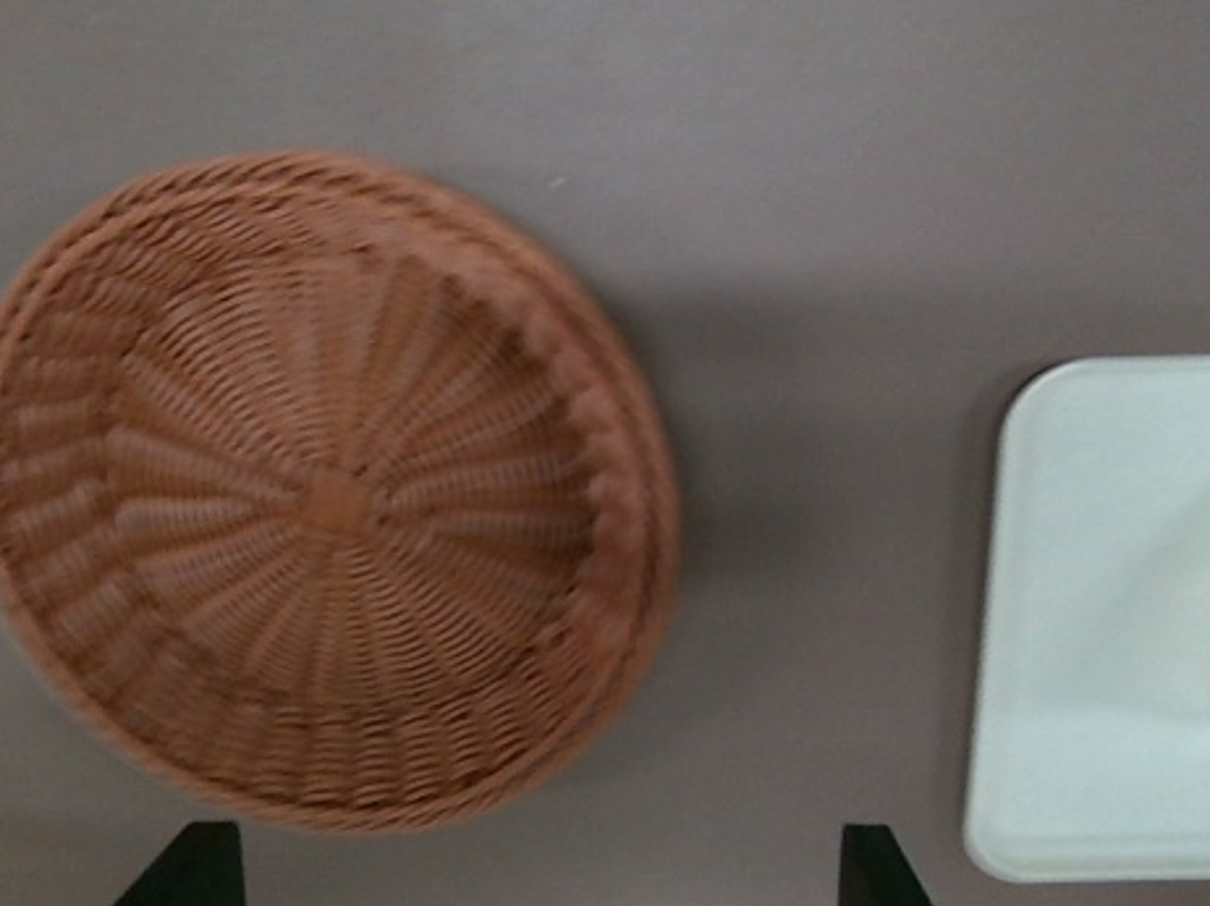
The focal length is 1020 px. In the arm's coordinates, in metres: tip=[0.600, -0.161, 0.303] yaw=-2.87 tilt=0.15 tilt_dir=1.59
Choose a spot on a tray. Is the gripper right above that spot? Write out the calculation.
Tray: pixel (1090, 658)
Going straight down, the gripper lands at: (614, 452)
Offset right in the image: about 0.223 m
Offset up in the image: about -0.113 m
Image right, in the arm's axes = (cos(yaw), sin(yaw)) = (cos(-2.87), sin(-2.87)) = (-0.963, -0.268)
Image up, in the arm's axes = (-sin(yaw), cos(yaw)) = (0.268, -0.963)
Move = offset right * image right + offset up * image up = 0.223 * (-0.963, -0.268) + (-0.113) * (0.268, -0.963) = (-0.245, 0.049) m
Target = tip + move = (0.600, -0.161) + (-0.245, 0.049) = (0.355, -0.112) m
Length of the move = sqrt((-0.245)^2 + 0.049^2) = 0.250 m
Lined up (within 0.02 m)? 0.250 >= 0.02, so no
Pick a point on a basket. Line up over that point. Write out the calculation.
Basket: pixel (318, 488)
Going straight down, the gripper lands at: (614, 452)
Offset right in the image: about -0.134 m
Offset up in the image: about -0.026 m
Image right, in the arm's axes = (cos(yaw), sin(yaw)) = (cos(-2.87), sin(-2.87)) = (-0.963, -0.268)
Image up, in the arm's axes = (-sin(yaw), cos(yaw)) = (0.268, -0.963)
Move = offset right * image right + offset up * image up = -0.134 * (-0.963, -0.268) + (-0.026) * (0.268, -0.963) = (0.122, 0.061) m
Target = tip + move = (0.600, -0.161) + (0.122, 0.061) = (0.722, -0.100) m
Length of the move = sqrt(0.122^2 + 0.061^2) = 0.136 m
Already lined up (within 0.02 m)? 0.136 >= 0.02, so no
